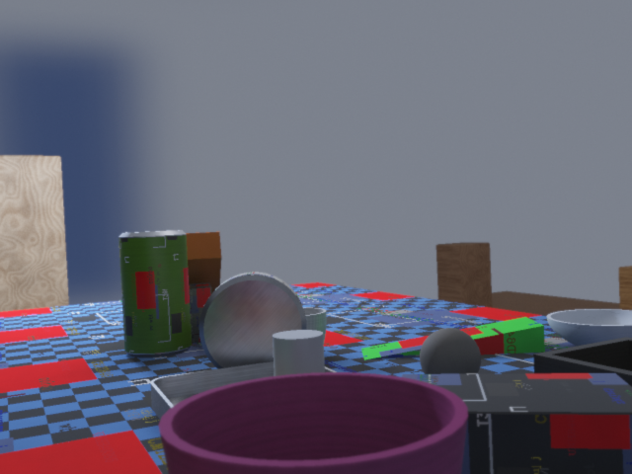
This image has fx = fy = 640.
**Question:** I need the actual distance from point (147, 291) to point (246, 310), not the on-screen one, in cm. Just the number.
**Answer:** 15.5

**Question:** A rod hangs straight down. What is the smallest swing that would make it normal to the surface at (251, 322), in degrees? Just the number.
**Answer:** 90

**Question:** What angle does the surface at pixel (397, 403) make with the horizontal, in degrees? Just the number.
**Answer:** 81

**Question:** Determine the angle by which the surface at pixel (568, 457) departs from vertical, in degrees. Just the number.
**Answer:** 0

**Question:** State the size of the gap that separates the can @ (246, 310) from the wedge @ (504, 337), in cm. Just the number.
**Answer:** 6.7

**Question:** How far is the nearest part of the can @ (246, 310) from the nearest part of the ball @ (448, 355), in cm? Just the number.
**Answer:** 9.4

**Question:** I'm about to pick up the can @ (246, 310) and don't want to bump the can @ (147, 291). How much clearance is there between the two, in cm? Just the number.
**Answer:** 10.0

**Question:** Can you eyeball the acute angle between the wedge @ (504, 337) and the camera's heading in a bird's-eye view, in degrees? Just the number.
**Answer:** 89

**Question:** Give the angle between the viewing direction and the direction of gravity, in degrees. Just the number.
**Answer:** 89

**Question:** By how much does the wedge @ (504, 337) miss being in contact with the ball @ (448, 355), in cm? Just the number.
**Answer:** 8.5

